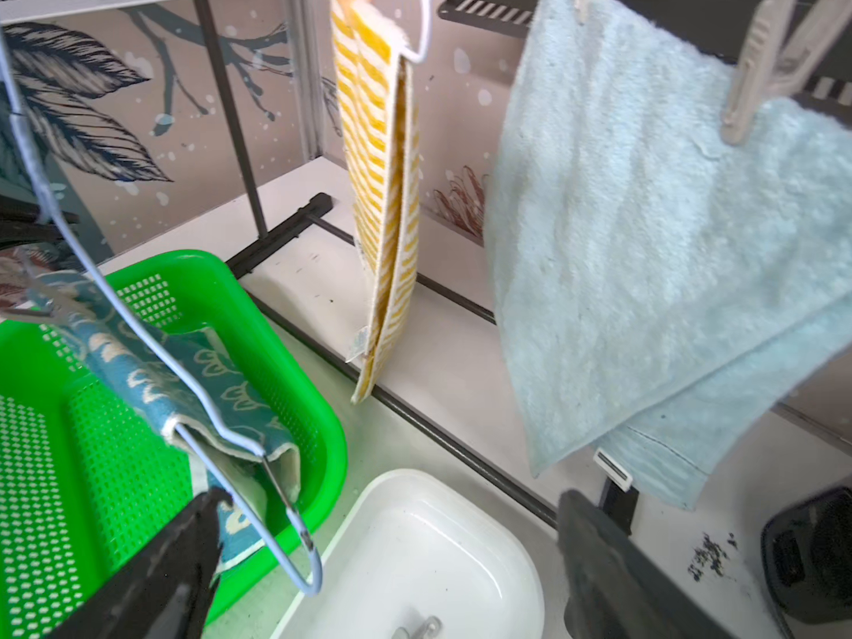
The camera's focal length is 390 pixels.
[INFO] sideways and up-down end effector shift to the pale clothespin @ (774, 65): 16.2cm to the right, 9.3cm up
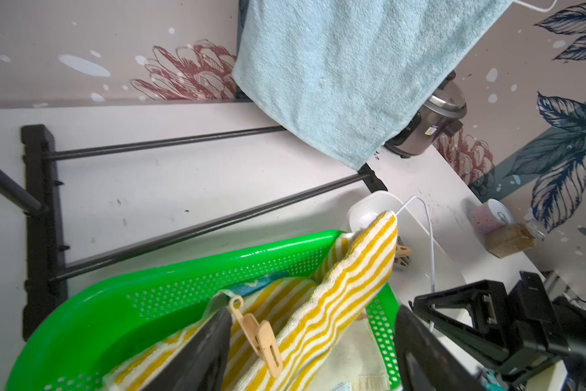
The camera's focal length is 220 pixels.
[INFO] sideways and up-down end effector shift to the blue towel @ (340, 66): 4.7cm to the right, 9.5cm up
